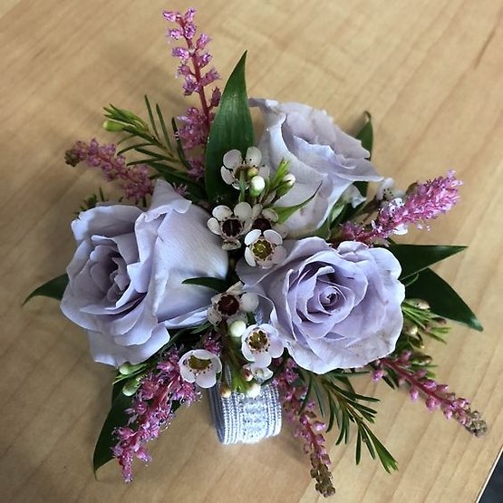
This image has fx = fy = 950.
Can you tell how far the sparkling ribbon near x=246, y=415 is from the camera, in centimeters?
roughly 30.7 cm
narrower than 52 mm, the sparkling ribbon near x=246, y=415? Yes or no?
yes
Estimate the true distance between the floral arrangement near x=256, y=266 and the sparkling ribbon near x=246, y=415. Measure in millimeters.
roughly 59 mm
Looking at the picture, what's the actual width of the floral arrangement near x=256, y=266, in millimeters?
roughly 146 mm
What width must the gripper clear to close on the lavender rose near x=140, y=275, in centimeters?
roughly 5.2 cm
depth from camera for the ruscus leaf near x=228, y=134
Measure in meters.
roughly 0.293 m
